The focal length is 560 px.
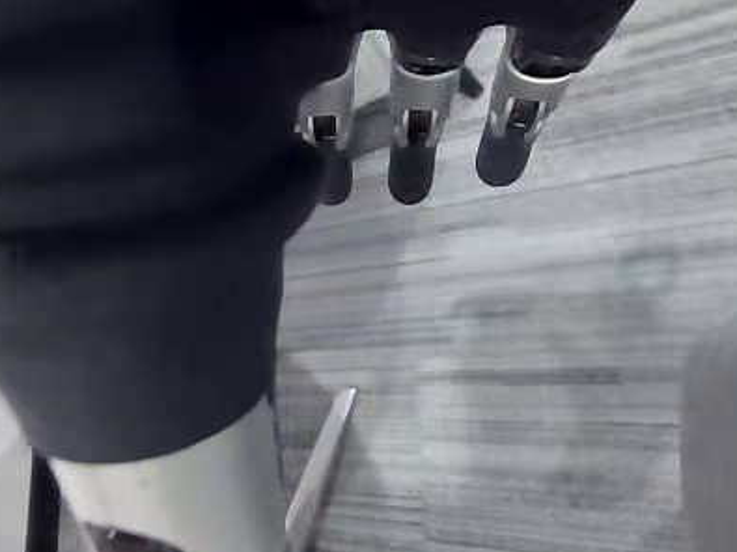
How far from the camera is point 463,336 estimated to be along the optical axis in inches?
24.92

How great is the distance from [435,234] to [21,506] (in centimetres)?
71.2

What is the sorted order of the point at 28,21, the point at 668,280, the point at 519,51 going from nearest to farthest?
the point at 28,21 → the point at 519,51 → the point at 668,280

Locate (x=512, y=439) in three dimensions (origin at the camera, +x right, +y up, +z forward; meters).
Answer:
(0.150, -0.170, 0.592)

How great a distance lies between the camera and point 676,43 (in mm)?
575

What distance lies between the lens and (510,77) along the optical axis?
0.435 ft

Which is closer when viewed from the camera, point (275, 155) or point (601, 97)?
point (275, 155)

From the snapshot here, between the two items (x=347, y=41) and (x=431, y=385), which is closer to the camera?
(x=347, y=41)

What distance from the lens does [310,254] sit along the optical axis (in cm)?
74.3

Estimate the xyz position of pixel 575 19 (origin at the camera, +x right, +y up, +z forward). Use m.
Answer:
(0.027, 0.034, 0.077)

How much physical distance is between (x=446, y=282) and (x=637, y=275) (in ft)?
0.643

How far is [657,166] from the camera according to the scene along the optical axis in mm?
566

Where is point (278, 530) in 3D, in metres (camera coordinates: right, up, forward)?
(-0.012, -0.034, 0.076)

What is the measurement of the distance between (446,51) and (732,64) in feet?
1.944

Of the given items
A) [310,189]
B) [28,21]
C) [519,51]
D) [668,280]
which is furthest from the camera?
[668,280]

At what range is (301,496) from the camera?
2.127ft

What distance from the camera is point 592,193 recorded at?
59.2 centimetres

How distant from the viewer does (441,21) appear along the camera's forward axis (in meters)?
0.071

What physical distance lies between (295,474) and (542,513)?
29.5cm

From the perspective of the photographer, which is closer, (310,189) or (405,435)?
(310,189)

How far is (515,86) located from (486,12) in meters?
0.069

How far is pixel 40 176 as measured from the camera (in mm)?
43

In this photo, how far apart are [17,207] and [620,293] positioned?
0.590 meters
